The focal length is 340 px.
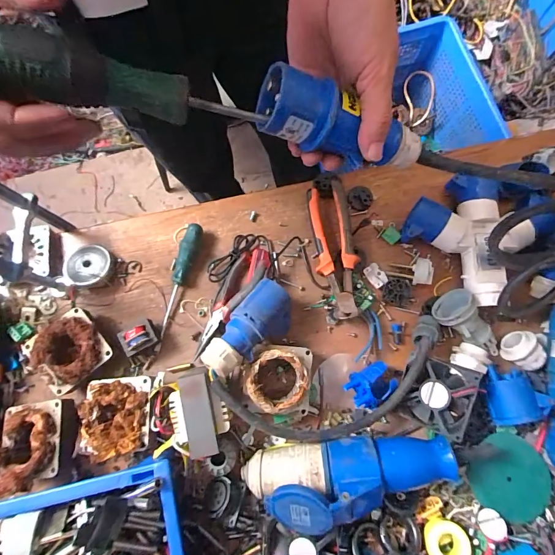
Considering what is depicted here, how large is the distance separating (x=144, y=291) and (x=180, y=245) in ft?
0.264

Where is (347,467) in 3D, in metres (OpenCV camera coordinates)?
(0.073, 0.199, 0.357)

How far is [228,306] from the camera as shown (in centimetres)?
45.0

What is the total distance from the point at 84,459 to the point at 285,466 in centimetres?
25.1

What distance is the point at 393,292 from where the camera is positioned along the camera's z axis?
0.460m

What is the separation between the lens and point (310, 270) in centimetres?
48.0

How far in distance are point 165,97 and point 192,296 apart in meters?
0.316

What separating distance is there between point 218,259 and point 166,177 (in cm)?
81.8

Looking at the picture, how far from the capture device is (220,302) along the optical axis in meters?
0.458

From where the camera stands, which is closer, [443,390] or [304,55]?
[304,55]

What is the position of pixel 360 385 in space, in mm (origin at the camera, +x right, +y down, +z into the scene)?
(101, 130, 413)

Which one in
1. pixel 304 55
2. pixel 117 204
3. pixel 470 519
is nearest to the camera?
pixel 304 55

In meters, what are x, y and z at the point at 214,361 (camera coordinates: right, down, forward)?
(-0.070, 0.093, 0.377)

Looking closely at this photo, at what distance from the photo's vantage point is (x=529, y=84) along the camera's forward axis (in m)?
1.312

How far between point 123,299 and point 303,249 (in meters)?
0.259

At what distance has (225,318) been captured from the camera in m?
0.443

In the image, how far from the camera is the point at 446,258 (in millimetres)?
481

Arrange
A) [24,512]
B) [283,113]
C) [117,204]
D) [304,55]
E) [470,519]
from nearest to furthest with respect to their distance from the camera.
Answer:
[283,113] → [304,55] → [24,512] → [470,519] → [117,204]

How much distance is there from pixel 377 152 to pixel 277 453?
0.335 m

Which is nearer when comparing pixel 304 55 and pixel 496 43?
pixel 304 55

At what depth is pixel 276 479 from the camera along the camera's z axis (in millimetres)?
374

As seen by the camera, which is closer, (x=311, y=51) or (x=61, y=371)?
(x=311, y=51)

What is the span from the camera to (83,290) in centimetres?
46.6
